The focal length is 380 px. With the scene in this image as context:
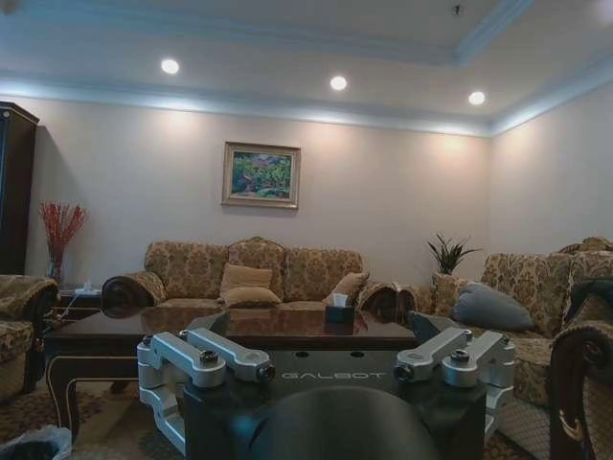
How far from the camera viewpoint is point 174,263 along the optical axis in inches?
134.68

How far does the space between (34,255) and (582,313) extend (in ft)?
13.846

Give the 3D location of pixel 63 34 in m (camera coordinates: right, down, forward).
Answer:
(-1.889, -1.571, 2.946)

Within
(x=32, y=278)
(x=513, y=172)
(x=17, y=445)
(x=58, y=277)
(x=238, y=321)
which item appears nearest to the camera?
(x=17, y=445)

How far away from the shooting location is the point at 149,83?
3734 mm

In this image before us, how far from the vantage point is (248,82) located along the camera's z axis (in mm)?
3654

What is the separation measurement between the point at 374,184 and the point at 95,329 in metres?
3.091

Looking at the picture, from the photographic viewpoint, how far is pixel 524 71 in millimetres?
3237

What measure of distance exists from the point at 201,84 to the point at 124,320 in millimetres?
2650

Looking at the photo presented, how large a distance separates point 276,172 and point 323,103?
0.905 m

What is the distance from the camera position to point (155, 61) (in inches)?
130.75

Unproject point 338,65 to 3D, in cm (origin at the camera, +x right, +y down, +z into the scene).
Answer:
(32.3, -147.1, 328.6)

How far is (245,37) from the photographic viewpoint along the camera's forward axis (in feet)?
9.487

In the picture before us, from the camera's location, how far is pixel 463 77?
132.97 inches

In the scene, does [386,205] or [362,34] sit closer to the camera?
[362,34]

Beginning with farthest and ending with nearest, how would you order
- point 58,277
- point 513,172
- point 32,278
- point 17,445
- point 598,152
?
point 513,172
point 58,277
point 598,152
point 32,278
point 17,445

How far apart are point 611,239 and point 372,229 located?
200.5 cm

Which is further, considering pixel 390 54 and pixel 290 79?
pixel 290 79

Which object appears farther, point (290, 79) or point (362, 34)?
point (290, 79)

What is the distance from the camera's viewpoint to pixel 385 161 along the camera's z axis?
4.100 meters

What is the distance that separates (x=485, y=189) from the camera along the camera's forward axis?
4253 mm

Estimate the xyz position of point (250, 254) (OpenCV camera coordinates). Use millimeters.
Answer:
(-486, 205, 3561)

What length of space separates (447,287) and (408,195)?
5.317 ft
